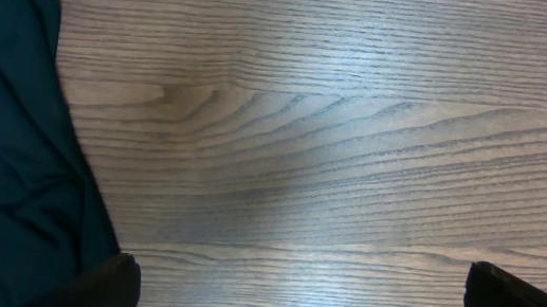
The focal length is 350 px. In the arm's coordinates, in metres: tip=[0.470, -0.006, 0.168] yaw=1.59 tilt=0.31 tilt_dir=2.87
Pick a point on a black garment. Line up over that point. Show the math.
Black garment: pixel (39, 232)
Going straight down, the gripper lands at: (283, 160)
Offset right in the image ≈ -0.179 m
Offset up in the image ≈ -0.051 m
Image right, in the arm's axes = (cos(yaw), sin(yaw)) = (cos(1.59), sin(1.59)) = (-0.019, 1.000)
Image up, in the arm's axes = (-sin(yaw), cos(yaw)) = (-1.000, -0.019)
Move = offset right × image right + offset up × image up = -0.179 × (-0.019, 1.000) + (-0.051) × (-1.000, -0.019) = (0.054, -0.178) m
New position = tip + move = (0.470, -0.006) + (0.054, -0.178) = (0.524, -0.184) m
Distance to move = √(0.054² + (-0.178)²) = 0.186 m
Lined up to begin with (within 0.02 m)? 0.186 ≥ 0.02, so no
